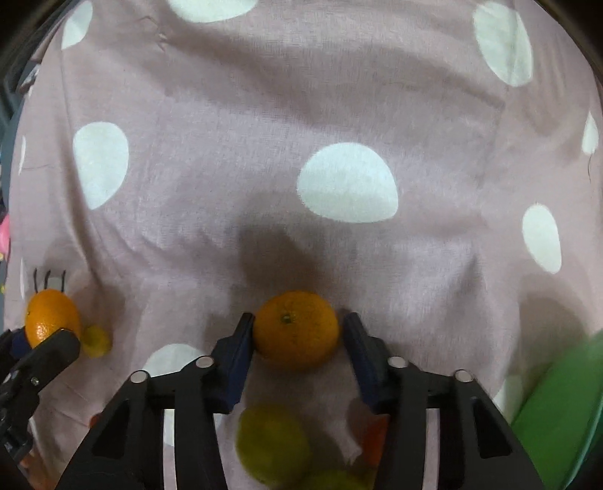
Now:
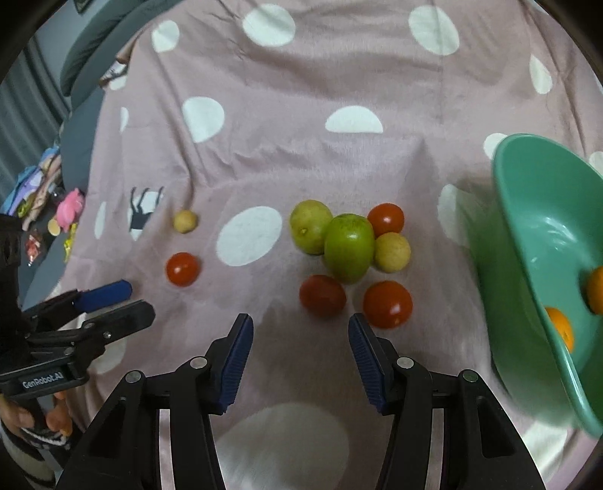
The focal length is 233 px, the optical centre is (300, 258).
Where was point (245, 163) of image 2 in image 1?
[161, 254]
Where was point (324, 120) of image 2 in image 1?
[296, 169]
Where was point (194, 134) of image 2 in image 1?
[86, 194]
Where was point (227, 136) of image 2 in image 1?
[132, 198]
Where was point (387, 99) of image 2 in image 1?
[411, 138]
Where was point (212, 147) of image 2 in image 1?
[112, 220]
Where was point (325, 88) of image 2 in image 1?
[304, 106]
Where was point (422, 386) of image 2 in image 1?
on the gripper
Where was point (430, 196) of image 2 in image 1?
hidden
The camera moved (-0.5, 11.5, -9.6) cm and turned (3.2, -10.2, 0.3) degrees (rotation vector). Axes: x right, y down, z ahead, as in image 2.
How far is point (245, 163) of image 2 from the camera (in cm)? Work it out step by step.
In image 1: (161, 254)
Lens distortion: too large to triangulate
Depth: about 24.7 cm
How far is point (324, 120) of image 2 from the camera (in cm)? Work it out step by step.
In image 1: (296, 169)
Lens distortion: too large to triangulate
Depth: about 24.3 cm
